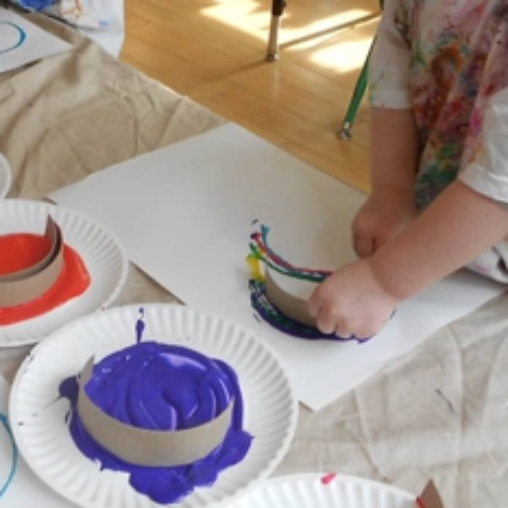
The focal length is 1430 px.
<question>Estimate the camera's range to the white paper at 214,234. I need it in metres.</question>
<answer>1.364 m</answer>
